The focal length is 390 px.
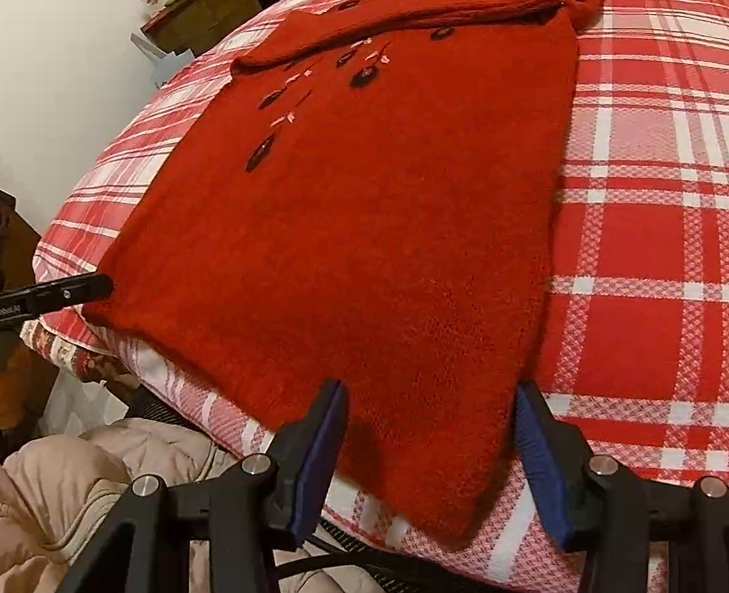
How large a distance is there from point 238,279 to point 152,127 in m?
0.435

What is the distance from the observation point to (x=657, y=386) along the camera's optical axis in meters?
0.088

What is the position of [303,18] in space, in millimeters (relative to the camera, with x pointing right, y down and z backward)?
(-96, -363, -413)

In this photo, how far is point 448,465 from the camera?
10.1cm

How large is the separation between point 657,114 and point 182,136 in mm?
421

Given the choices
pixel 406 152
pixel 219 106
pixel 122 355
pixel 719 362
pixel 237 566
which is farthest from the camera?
pixel 219 106

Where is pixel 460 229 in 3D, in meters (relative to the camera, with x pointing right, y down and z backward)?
(0.036, -0.025, -0.142)

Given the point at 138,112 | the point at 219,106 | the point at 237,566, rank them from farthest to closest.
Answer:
the point at 138,112, the point at 219,106, the point at 237,566

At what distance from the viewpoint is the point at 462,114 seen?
0.180 metres

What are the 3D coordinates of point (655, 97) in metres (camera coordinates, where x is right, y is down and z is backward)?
(0.150, -0.106, -0.141)

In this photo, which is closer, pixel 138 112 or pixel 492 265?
pixel 492 265

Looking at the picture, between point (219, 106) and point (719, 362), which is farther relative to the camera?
point (219, 106)

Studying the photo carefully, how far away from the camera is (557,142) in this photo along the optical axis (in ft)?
0.483

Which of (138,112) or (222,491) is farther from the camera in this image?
(138,112)

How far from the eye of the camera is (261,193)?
0.701 ft

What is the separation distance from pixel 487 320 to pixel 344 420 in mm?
54

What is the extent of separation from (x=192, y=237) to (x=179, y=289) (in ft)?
0.131

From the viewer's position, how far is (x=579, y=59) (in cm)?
18.2

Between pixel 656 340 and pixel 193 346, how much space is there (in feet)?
0.624

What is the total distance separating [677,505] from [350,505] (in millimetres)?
99

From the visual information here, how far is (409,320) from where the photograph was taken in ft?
0.425

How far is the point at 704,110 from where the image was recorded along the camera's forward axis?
123mm

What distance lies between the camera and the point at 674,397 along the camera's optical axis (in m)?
0.084
